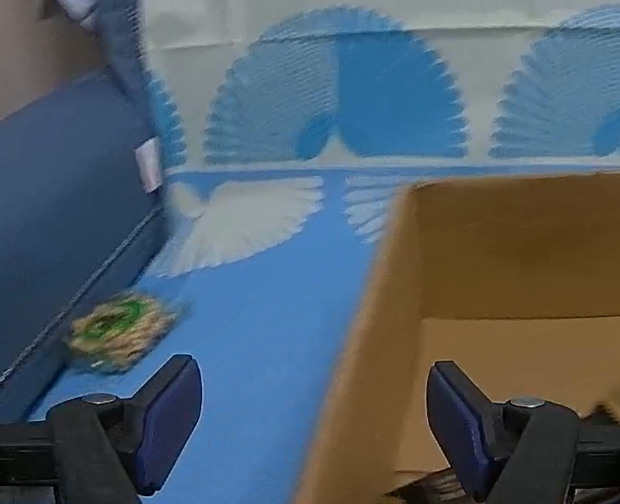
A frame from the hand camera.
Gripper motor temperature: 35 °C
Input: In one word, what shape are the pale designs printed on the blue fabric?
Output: Fan
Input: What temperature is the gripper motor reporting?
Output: 35 °C
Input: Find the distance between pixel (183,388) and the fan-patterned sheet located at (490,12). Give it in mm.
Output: Roughly 533 mm.
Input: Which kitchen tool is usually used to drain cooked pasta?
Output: A colander
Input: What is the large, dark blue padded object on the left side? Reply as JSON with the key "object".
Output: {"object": "cushion"}
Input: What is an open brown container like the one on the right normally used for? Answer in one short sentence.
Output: It is normally used for storing or carrying things.
